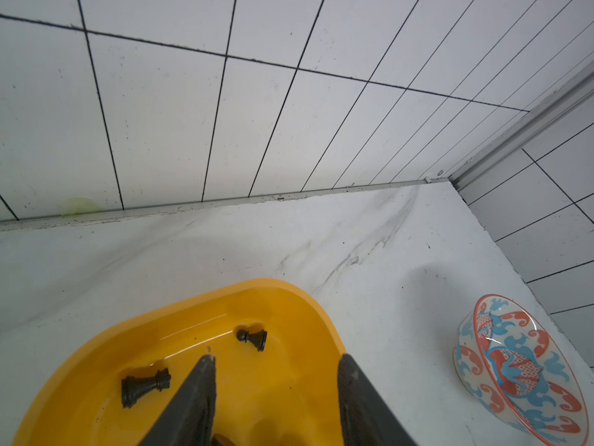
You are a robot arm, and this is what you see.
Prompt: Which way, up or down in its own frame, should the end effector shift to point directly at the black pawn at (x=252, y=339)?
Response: Down.

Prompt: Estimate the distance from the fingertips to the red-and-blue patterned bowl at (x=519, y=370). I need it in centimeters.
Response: 32.5 centimeters.

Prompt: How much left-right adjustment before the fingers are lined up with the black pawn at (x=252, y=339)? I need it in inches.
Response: 0.6 inches to the left.

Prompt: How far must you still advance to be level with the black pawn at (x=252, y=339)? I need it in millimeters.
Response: 76 millimeters.

